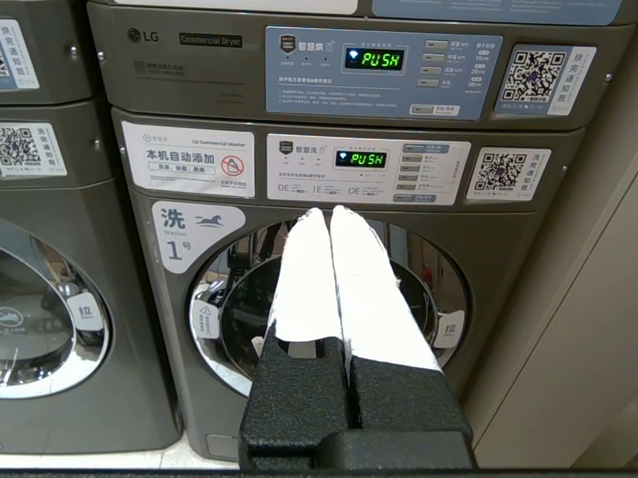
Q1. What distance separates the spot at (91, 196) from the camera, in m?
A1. 0.675

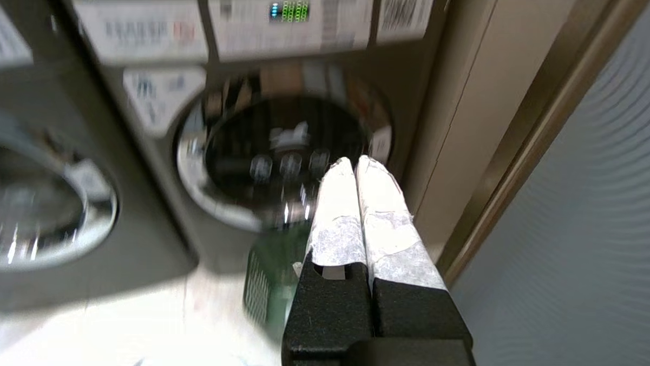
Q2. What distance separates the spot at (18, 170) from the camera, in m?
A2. 0.761

